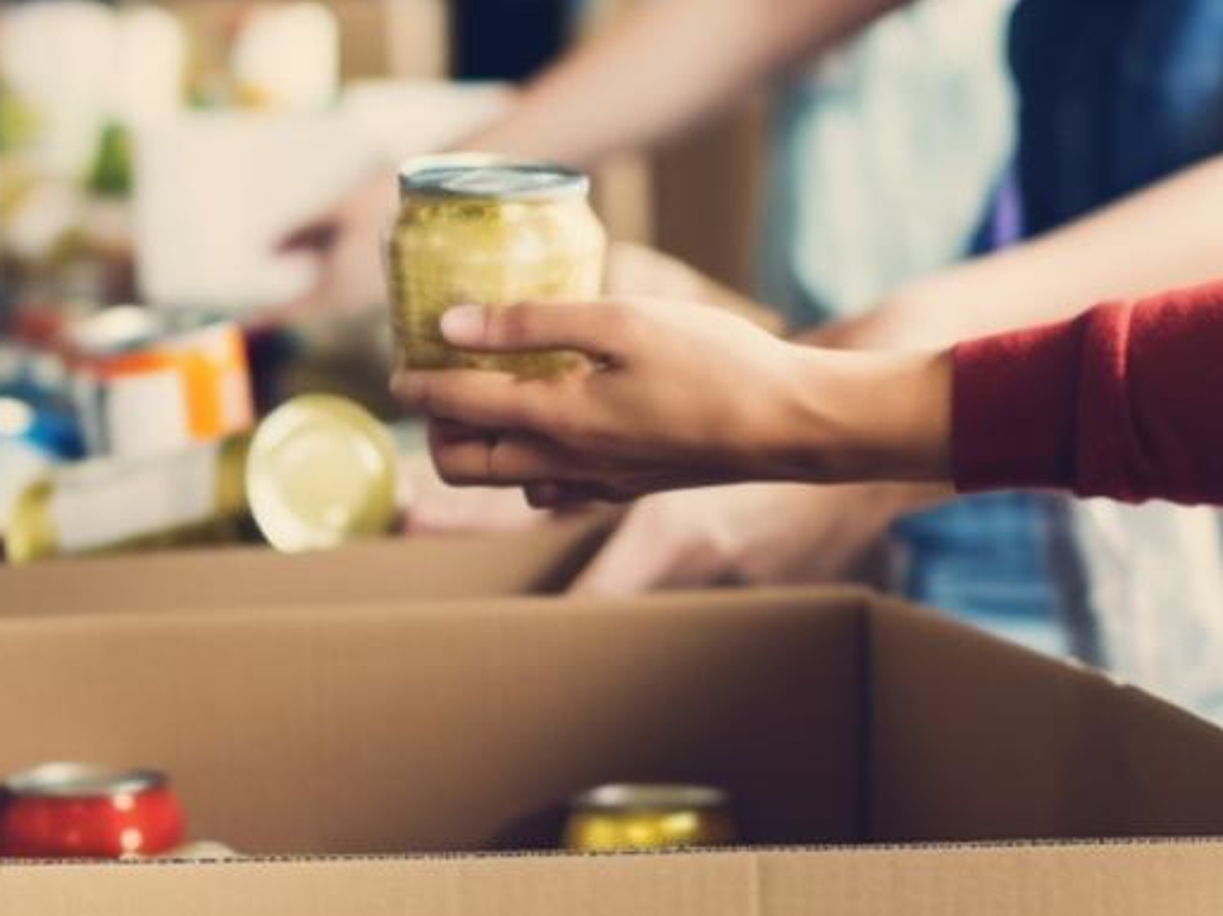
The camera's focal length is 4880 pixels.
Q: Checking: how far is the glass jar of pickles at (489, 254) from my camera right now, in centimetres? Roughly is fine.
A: About 165 cm from the camera.
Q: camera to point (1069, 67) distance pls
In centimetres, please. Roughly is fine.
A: About 233 cm from the camera.
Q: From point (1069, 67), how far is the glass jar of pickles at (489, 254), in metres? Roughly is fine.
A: It comes to 0.76 m.
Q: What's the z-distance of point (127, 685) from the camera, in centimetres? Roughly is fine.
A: Depth: 189 cm.
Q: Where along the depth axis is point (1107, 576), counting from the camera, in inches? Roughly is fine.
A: 96 in.
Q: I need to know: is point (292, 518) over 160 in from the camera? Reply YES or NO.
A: NO.
